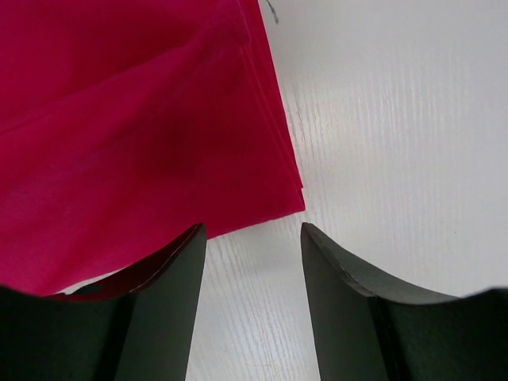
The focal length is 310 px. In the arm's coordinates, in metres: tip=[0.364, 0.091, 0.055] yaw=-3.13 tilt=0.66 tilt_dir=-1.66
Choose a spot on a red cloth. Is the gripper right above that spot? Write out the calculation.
Red cloth: pixel (144, 127)
Spot straight below the gripper: (247, 208)
Offset right in the picture ~ -0.054 m
Offset up in the picture ~ 0.048 m
Picture right, in the arm's axes = (cos(yaw), sin(yaw)) = (cos(-3.13), sin(-3.13)) = (-1.000, -0.012)
Picture up, in the arm's axes = (-sin(yaw), cos(yaw)) = (0.012, -1.000)
Move = offset right * picture right + offset up * picture up = -0.054 * (-1.000, -0.012) + 0.048 * (0.012, -1.000) = (0.055, -0.047) m
Target = tip + move = (0.364, 0.091) + (0.055, -0.047) = (0.419, 0.044) m
Distance to move = sqrt(0.055**2 + (-0.047)**2) = 0.072 m
Lined up (within 0.02 m)? 0.072 >= 0.02, so no
